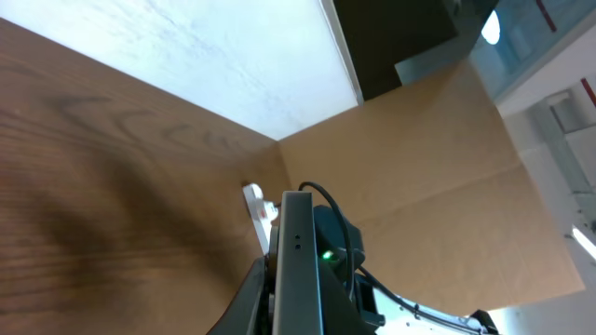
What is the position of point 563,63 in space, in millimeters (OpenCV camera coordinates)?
(1502, -594, 1706)

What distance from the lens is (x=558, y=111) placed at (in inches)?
104.96

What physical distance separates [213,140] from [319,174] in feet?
1.733

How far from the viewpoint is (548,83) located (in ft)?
6.631

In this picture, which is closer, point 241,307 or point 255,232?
point 241,307

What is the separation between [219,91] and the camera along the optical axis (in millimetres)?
718

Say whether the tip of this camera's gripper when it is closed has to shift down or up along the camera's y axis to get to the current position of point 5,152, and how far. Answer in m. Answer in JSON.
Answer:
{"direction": "up", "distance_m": 0.050}

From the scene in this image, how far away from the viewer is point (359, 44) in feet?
2.720

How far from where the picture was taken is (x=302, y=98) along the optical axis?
0.916 metres

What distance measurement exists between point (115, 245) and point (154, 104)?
0.298 meters

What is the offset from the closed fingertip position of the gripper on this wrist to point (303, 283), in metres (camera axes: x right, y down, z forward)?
(0.002, -0.005, -0.020)

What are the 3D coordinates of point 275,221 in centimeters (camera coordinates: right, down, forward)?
(-7.3, 15.7, 88.0)

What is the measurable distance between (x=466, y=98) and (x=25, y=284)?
1.164 metres

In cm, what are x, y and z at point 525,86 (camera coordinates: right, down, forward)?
(148.3, -53.8, 197.0)

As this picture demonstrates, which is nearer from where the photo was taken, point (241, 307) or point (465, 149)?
point (241, 307)

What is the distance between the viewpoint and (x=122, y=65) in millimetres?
521

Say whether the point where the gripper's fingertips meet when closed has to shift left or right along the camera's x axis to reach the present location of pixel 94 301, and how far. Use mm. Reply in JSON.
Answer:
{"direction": "left", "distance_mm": 234}

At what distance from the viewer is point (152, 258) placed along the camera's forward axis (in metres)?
0.439

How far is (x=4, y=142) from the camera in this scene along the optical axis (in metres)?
0.318

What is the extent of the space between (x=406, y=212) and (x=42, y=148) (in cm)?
99.3

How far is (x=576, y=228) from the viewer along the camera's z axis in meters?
2.633

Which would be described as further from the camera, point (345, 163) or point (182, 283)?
point (345, 163)

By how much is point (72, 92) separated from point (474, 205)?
1081 millimetres

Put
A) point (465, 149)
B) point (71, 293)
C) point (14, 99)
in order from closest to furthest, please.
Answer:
1. point (71, 293)
2. point (14, 99)
3. point (465, 149)

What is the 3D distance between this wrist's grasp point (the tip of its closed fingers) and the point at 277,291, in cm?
2.4

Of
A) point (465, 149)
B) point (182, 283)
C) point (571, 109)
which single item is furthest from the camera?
point (571, 109)

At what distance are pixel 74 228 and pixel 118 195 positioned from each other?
0.082 m
